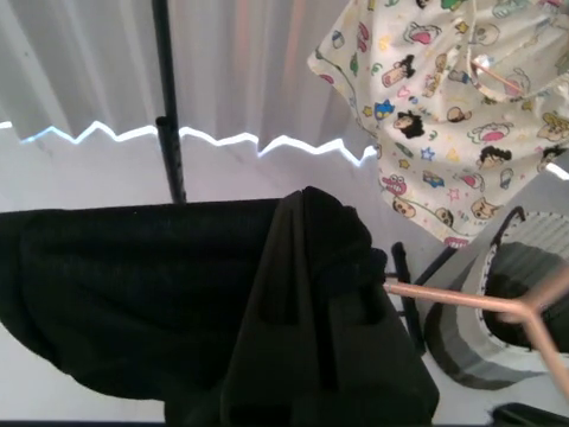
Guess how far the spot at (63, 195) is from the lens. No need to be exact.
approx. 136 cm
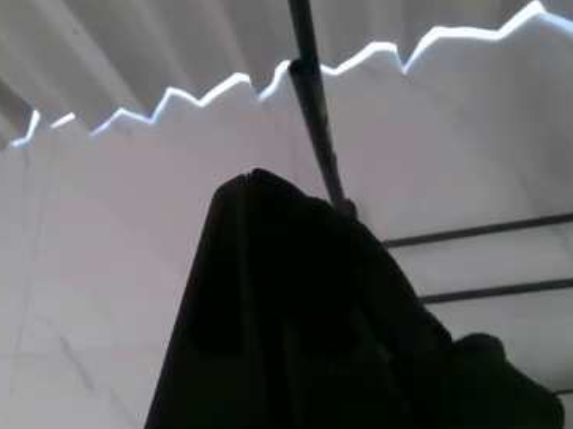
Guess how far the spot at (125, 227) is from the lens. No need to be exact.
approx. 138 cm
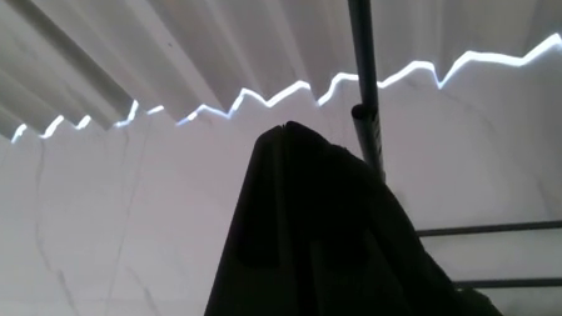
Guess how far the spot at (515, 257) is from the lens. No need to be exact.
approx. 107 cm
